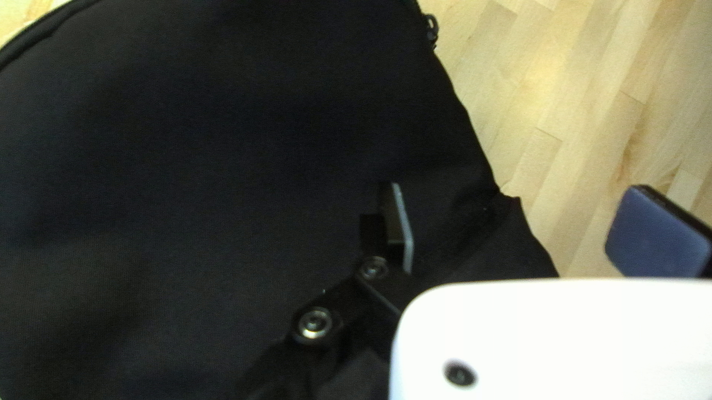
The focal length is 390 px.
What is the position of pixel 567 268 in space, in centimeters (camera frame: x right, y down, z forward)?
(19.5, 6.7, 34.6)

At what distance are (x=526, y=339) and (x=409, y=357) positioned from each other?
0.075ft

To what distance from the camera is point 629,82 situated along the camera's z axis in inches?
13.50

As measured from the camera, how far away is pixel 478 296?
8.8 centimetres

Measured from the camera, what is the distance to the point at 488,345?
0.244 feet

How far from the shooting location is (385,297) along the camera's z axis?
0.102 meters

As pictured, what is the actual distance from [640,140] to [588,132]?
5.1cm

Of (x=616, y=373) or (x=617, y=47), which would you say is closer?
(x=616, y=373)

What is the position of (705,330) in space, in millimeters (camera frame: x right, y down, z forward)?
(67, 26, 73)

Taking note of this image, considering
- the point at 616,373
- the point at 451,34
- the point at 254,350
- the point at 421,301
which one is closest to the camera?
the point at 616,373

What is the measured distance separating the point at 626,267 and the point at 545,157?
0.687ft

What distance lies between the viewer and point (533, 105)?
0.333m

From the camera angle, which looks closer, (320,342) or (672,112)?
(320,342)

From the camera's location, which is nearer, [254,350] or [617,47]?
[254,350]

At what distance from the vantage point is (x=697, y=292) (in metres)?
0.085

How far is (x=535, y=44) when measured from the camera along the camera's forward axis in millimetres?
331

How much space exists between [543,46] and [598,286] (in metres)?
0.304

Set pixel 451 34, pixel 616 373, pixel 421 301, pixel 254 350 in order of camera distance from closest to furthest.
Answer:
pixel 616 373 < pixel 421 301 < pixel 254 350 < pixel 451 34

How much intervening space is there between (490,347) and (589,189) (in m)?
0.330

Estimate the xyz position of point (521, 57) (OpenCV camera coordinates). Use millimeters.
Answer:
(147, -116, 330)

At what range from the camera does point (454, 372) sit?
0.070 meters

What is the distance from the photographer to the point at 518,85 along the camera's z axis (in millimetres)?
331

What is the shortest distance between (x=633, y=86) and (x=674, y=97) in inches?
1.65
